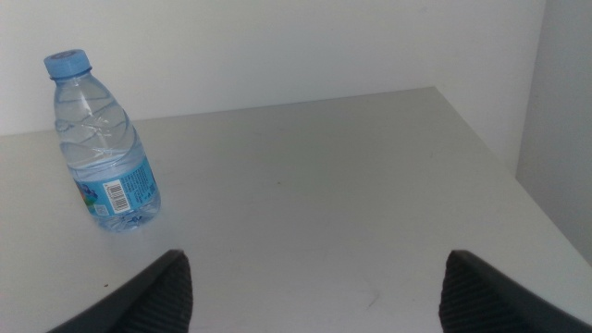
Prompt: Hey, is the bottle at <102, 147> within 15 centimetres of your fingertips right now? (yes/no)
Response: no

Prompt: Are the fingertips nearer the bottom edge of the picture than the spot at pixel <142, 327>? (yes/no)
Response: no

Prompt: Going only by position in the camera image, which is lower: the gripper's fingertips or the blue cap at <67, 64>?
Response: the gripper's fingertips

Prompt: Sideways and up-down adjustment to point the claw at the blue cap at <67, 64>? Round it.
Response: 19 centimetres left; 3 centimetres up

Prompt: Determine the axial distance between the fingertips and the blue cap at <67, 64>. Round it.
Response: roughly 24 centimetres

